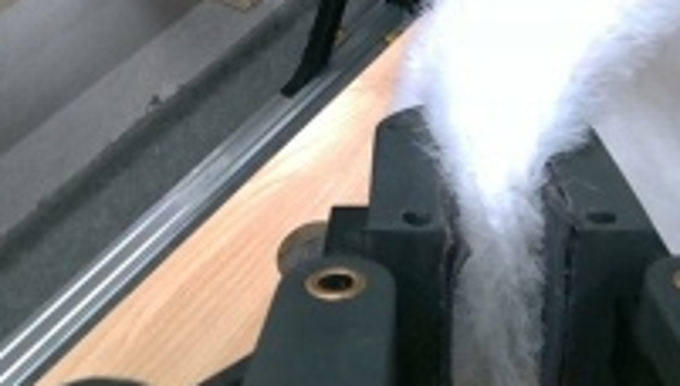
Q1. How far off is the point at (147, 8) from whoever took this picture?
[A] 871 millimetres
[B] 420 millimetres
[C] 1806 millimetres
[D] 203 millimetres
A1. [C]

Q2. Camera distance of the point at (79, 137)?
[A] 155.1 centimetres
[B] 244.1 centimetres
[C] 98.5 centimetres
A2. [A]

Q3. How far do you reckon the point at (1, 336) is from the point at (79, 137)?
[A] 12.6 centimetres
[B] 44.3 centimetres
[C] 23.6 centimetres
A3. [B]

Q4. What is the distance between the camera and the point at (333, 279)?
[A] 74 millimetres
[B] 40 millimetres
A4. [A]

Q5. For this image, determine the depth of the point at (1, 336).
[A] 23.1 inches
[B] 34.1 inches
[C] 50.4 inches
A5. [C]

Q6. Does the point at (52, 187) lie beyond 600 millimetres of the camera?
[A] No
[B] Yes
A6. [B]

